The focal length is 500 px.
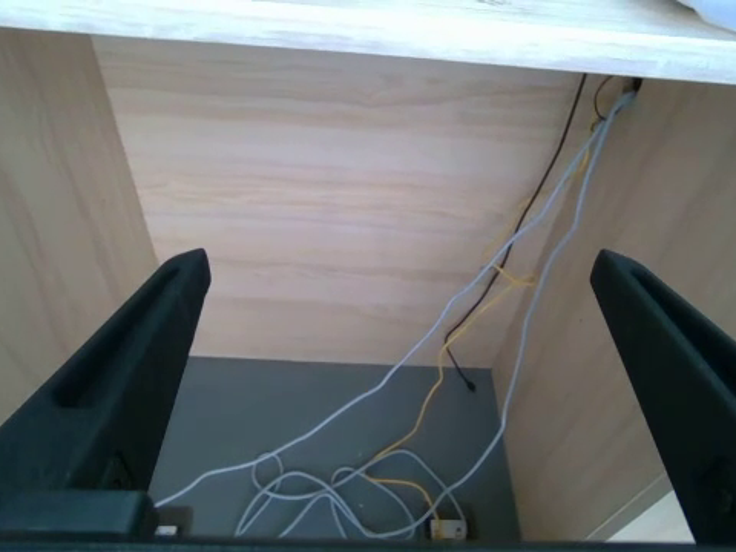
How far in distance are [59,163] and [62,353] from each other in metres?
0.25

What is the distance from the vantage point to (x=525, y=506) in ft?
3.29

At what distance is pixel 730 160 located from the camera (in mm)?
550

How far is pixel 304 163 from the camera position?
85.9 centimetres

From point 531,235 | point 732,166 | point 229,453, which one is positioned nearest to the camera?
point 732,166

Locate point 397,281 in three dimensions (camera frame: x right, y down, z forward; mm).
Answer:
(60, 15, 1048)

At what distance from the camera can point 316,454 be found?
1081 mm

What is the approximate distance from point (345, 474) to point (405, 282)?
16.13 inches

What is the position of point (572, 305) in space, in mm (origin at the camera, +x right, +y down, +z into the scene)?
(338, 52, 861)

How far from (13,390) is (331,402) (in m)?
0.67

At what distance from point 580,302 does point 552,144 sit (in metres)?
0.26

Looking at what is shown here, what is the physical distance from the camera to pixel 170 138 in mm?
828

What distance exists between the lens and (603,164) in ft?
2.59

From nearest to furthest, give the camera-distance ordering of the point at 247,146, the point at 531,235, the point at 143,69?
the point at 143,69
the point at 247,146
the point at 531,235

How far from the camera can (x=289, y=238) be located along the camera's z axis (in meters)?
0.97

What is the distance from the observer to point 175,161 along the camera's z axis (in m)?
0.85

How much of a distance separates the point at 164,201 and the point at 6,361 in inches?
15.81

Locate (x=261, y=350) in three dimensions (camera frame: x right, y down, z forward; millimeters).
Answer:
(-245, 176, 1200)

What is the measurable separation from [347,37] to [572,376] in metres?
0.76

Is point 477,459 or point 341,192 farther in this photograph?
point 477,459

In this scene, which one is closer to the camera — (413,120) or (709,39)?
(709,39)

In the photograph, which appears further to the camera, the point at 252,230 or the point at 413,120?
the point at 252,230

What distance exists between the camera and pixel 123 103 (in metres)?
0.79
